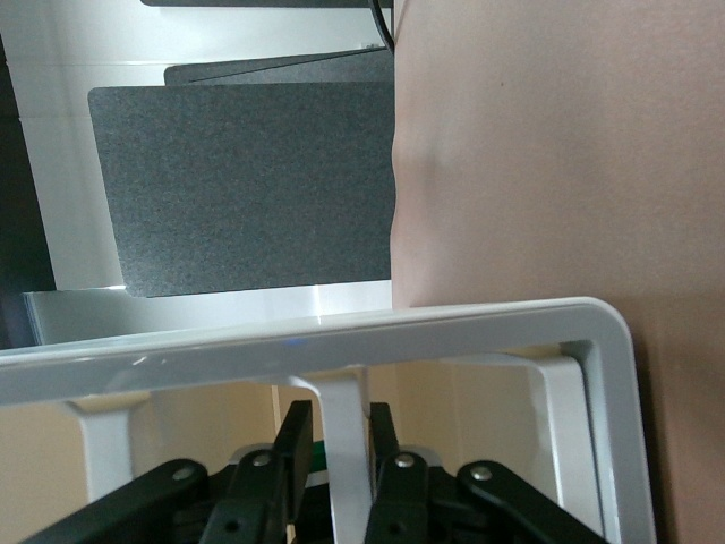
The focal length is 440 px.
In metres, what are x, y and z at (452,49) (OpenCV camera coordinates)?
(0.057, -0.149, 0.286)

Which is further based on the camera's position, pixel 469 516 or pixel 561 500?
pixel 561 500

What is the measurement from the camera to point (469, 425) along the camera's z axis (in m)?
0.256

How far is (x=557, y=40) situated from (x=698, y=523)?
167mm

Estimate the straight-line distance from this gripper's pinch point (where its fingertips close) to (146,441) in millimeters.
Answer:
67

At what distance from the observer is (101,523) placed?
9.1 cm

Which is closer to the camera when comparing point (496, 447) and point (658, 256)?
point (658, 256)

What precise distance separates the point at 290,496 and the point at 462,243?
0.206m

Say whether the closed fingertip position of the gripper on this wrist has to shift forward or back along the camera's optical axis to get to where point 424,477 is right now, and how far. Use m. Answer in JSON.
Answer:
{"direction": "back", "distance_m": 0.053}

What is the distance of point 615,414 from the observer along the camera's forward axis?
0.132 metres

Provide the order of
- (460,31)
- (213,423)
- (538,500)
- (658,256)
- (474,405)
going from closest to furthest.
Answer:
(538,500), (658,256), (213,423), (474,405), (460,31)

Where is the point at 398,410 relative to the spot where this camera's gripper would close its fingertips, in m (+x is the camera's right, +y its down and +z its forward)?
(0.034, 0.036, 0.157)

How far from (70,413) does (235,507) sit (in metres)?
0.057

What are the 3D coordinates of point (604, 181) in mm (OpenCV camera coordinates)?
(81, -32, 148)

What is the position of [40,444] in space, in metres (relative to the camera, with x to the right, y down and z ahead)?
(-0.132, 0.068, 0.177)

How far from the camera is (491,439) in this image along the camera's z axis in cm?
21.0

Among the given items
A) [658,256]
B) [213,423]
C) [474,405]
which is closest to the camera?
[658,256]

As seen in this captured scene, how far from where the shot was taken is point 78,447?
119 millimetres

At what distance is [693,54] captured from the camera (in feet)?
0.364

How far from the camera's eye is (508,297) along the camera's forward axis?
23.0cm

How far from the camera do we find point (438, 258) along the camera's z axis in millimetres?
352

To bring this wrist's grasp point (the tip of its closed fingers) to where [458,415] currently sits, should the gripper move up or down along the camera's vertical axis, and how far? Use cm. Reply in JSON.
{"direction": "down", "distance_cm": 2.5}

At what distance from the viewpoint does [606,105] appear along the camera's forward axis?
144mm

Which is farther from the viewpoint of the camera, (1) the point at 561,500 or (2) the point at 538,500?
(1) the point at 561,500

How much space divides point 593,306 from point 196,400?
0.154 metres

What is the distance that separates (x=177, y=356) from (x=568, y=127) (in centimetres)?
15.7
